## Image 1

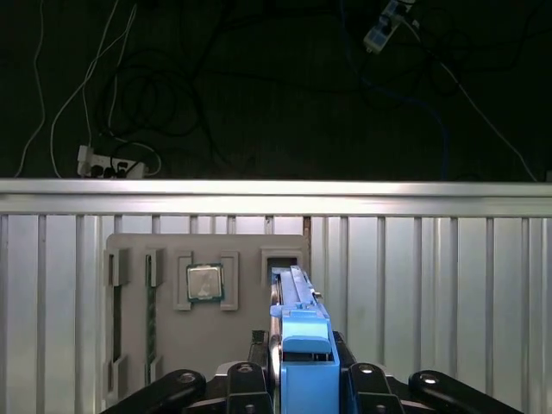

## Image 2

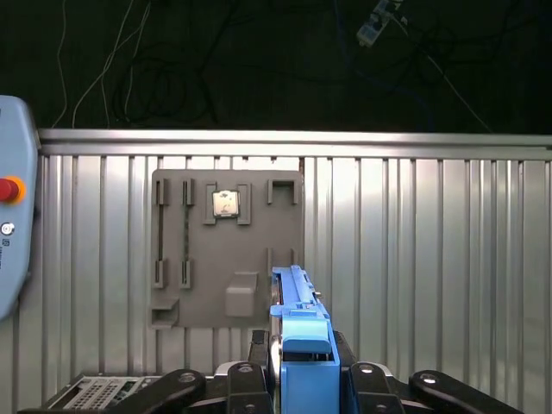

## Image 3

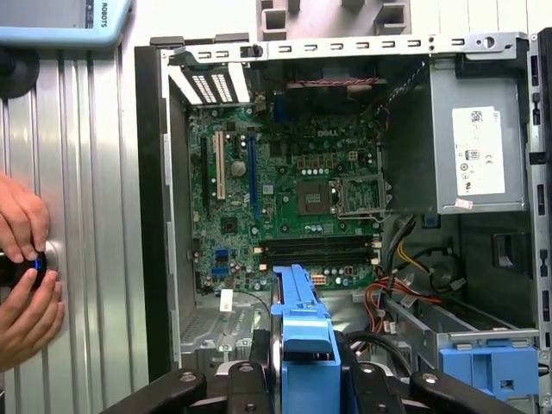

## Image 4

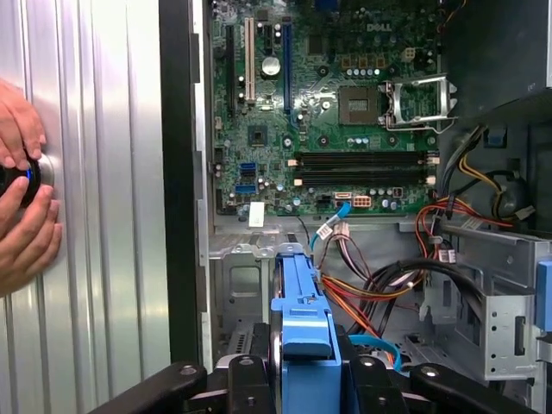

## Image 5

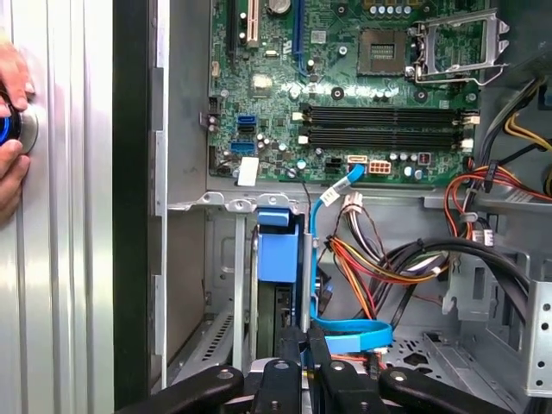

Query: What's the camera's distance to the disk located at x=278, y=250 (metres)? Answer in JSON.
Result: {"estimate_m": 0.185}
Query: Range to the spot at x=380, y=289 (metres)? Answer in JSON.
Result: {"estimate_m": 0.276}
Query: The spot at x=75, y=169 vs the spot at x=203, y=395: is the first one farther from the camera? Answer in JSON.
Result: {"estimate": true}
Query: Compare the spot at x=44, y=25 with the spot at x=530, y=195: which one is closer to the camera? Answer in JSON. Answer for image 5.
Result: {"estimate": "spot at x=530, y=195"}
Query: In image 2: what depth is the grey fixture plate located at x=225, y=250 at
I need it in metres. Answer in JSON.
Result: {"estimate_m": 0.469}
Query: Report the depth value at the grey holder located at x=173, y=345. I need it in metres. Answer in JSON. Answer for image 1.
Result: {"estimate_m": 0.350}
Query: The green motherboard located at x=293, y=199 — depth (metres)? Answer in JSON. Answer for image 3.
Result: {"estimate_m": 0.442}
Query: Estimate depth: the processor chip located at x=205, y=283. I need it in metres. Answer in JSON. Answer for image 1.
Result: {"estimate_m": 0.339}
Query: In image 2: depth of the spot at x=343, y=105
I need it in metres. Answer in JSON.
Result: {"estimate_m": 1.328}
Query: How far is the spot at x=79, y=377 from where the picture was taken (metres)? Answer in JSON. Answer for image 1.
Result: {"estimate_m": 0.356}
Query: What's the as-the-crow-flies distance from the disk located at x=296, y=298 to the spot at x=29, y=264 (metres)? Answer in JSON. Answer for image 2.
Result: {"estimate_m": 0.465}
